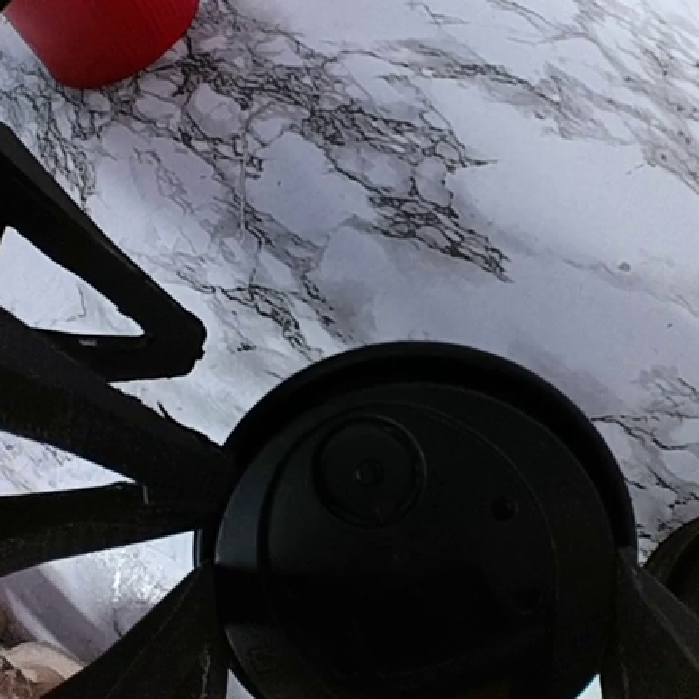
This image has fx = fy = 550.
Is the red cup beyond where the jaws end up after a 0.3 m advance along their pointing direction? Return a boolean. Answer: False
what in-plane offset gets the end effector aligned with the red cup in the wrist cam view Answer: Just 0.15 m to the left and 0.13 m up.
